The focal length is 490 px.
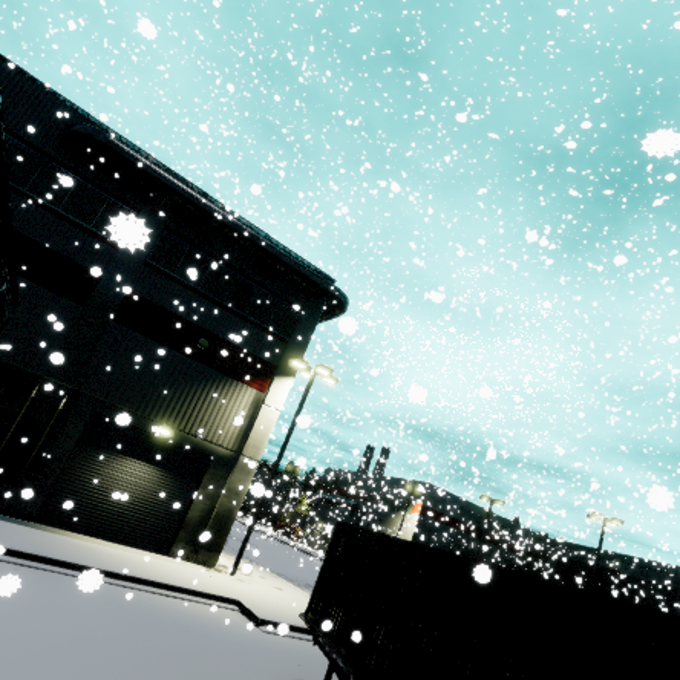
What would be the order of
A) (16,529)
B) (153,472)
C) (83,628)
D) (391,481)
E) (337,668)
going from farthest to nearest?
1. (391,481)
2. (153,472)
3. (16,529)
4. (83,628)
5. (337,668)

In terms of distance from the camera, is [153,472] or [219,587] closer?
[219,587]

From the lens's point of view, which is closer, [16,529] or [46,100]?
[16,529]

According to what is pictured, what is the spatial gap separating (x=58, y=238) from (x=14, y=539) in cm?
1124

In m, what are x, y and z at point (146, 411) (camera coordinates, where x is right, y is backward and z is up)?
(-7.83, -21.12, -3.08)

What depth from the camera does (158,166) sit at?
905 inches

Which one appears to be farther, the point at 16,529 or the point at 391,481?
the point at 391,481

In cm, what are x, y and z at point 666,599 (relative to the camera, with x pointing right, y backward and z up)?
(3029, -4007, -2415)

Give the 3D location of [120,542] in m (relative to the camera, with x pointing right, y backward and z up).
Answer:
(-8.68, -20.16, -8.25)

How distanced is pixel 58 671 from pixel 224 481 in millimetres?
14246

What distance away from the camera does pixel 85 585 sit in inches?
135

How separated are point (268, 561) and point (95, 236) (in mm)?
23513

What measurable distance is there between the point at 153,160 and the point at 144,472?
13.2 metres

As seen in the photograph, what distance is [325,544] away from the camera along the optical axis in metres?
61.9

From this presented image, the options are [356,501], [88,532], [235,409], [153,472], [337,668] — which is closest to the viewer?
[337,668]

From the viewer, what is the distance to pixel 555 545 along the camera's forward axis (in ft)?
190

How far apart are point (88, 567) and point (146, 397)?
7892mm

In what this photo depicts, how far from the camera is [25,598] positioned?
11.0 meters

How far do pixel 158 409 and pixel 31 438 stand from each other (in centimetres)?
435

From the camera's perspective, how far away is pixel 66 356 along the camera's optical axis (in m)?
19.9

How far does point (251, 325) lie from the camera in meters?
23.9

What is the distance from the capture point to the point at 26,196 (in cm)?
2041

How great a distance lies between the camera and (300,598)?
20.8m
